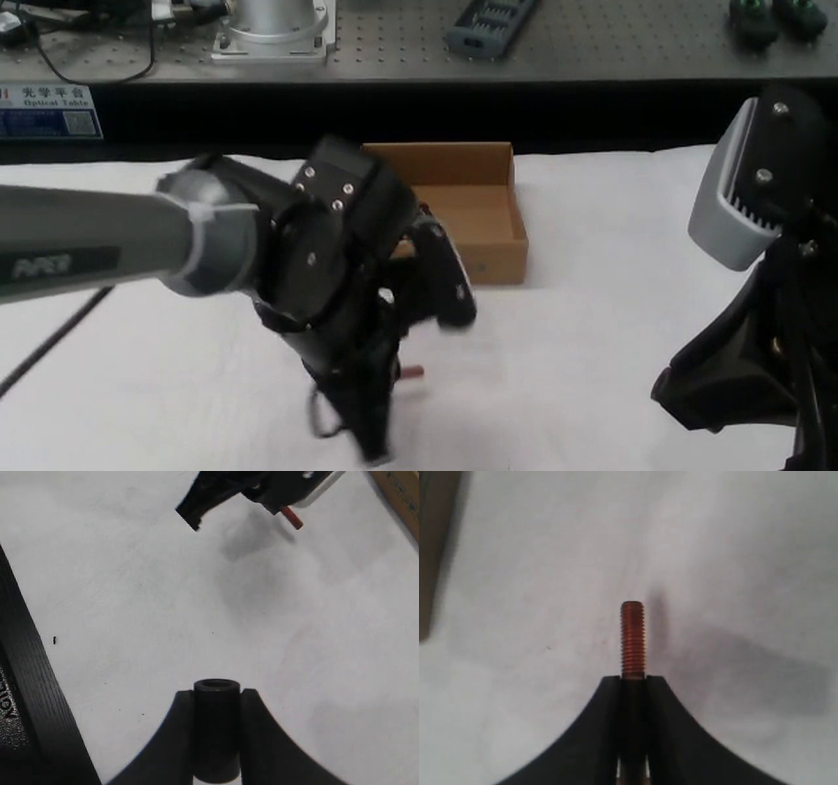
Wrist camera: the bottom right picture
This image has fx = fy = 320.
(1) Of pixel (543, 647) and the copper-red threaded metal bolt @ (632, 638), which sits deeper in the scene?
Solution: Looks like pixel (543, 647).
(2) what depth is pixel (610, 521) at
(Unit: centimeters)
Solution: About 16.6 cm.
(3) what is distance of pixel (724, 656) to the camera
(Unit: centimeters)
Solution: Estimated at 15.7 cm.
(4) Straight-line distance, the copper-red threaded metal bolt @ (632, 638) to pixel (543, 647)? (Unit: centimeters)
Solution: 8.3 cm
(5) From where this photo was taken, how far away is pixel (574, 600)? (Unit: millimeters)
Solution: The camera is 175 mm from pixel (574, 600).
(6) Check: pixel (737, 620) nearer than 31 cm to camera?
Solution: yes
